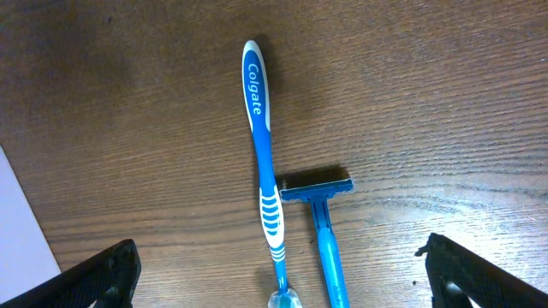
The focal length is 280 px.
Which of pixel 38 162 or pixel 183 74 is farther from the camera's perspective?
pixel 38 162

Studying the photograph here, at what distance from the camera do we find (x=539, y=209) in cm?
14.8

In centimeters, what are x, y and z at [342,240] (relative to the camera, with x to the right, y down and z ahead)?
(4.3, 5.4, 17.0)

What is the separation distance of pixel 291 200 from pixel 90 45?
0.15 m

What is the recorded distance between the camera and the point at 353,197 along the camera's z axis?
0.534 ft

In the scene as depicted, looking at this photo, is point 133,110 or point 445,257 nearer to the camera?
point 445,257

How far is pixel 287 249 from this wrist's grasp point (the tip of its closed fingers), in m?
0.09

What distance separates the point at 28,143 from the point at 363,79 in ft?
0.73

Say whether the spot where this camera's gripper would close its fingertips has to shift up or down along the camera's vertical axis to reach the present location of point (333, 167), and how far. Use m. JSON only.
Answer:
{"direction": "up", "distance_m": 0.027}

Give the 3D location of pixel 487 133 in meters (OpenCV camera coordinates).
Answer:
(0.113, -0.010, 0.143)

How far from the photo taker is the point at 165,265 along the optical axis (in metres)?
0.20

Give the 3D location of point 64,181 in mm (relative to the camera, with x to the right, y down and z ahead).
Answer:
(-145, 20, 193)

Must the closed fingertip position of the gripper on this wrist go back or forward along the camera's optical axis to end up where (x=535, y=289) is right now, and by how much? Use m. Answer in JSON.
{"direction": "back", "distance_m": 0.034}

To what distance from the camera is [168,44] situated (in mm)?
159

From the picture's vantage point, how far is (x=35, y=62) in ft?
0.57

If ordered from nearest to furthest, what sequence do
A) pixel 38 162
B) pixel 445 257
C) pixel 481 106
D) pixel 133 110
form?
pixel 445 257 → pixel 481 106 → pixel 133 110 → pixel 38 162

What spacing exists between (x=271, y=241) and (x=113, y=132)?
122 millimetres

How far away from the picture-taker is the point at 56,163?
191mm

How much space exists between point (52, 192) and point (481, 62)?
27.7 cm

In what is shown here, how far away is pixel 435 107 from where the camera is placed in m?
0.14

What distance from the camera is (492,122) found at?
0.14 metres

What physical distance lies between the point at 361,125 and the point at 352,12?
0.06 meters

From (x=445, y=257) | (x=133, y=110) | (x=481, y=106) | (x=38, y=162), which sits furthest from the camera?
(x=38, y=162)

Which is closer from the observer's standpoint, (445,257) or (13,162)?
(445,257)

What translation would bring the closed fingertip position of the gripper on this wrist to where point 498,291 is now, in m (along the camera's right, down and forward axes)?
(0.050, -0.004, -0.034)

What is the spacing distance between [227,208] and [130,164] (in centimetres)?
7.0

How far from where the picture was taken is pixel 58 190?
0.641 feet
